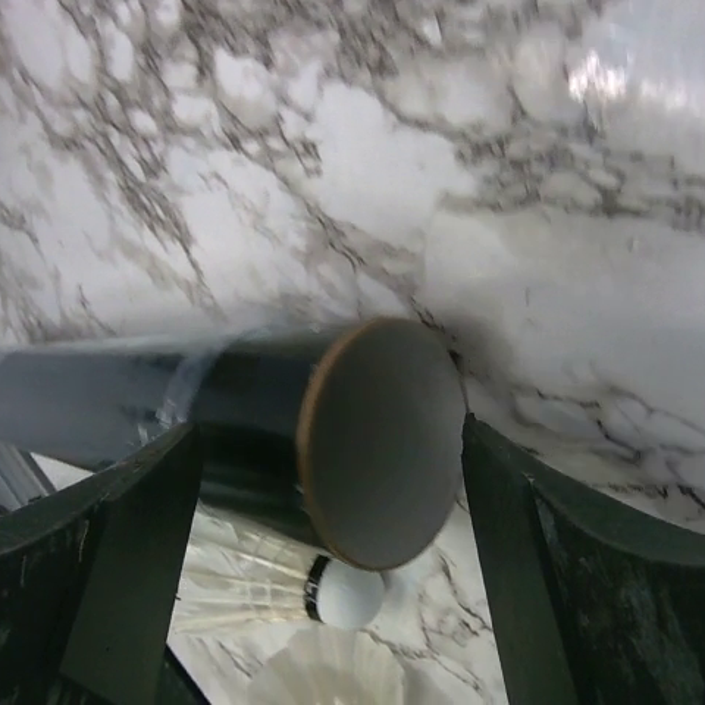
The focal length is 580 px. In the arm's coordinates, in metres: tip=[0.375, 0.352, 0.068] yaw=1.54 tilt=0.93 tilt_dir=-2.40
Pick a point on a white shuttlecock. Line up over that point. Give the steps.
White shuttlecock: at (326, 667)
Going straight down, the gripper lands at: (331, 431)
Offset right in the picture ≈ -0.052 m
Offset up in the picture ≈ -0.139 m
Picture right, in the arm's axes = (cos(yaw), sin(yaw)) = (cos(1.54), sin(1.54)) = (0.031, 1.000)
Picture up, in the arm's axes = (-sin(yaw), cos(yaw)) = (-1.000, 0.031)
Move = offset right · picture right + offset up · picture up = -0.052 · (0.031, 1.000) + (-0.139) · (-1.000, 0.031) = (0.137, -0.056) m
Goal = tip + move = (0.375, 0.352) + (0.137, -0.056) = (0.512, 0.296) m
Distance to move = √(0.137² + (-0.056)²) = 0.148 m
Already lined up (within 0.02 m)? 0.148 ≥ 0.02, so no
